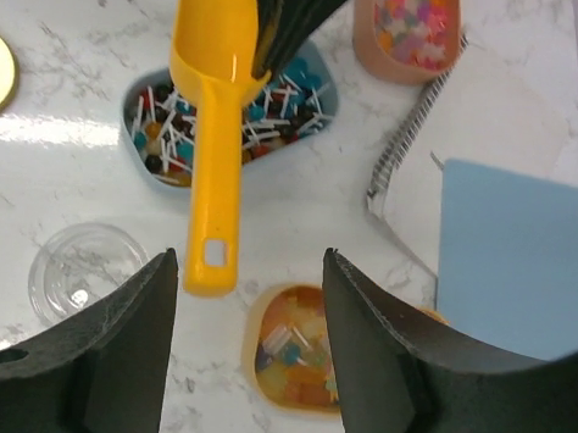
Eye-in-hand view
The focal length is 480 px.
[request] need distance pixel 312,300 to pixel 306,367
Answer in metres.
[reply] Around 0.057 metres, point to point.
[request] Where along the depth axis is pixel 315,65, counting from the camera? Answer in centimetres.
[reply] It's roughly 43.6 centimetres from the lens.
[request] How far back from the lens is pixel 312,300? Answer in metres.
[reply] Roughly 0.426 metres from the viewpoint.
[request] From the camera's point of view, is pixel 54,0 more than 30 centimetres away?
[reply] Yes.
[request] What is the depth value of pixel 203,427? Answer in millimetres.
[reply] 394 millimetres or so.
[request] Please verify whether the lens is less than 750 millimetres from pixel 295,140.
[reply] Yes.
